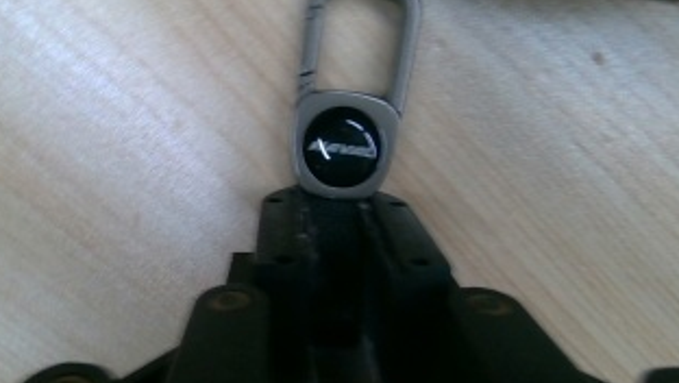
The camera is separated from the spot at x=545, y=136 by 10.5 centimeters.
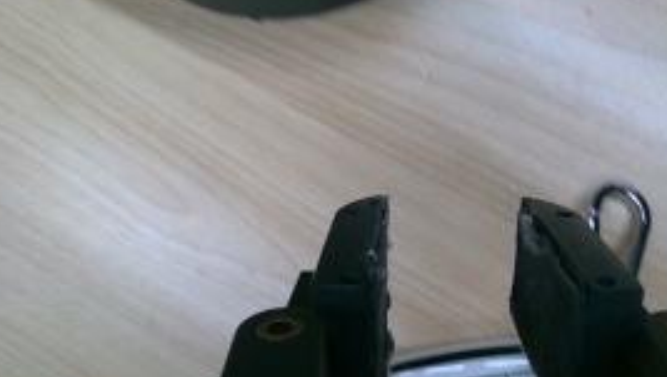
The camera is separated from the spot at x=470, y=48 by 17.7 centimeters.
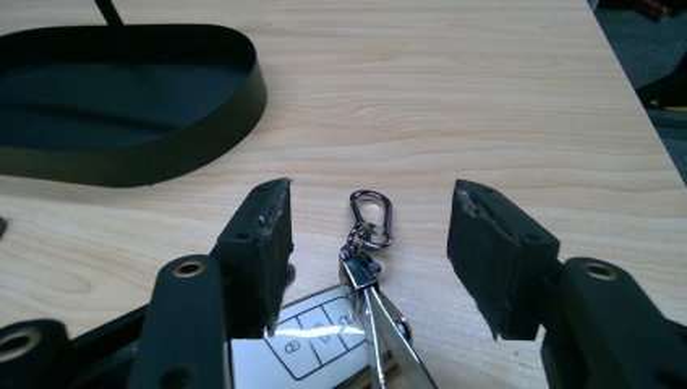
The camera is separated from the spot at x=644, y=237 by 15.5 centimeters.
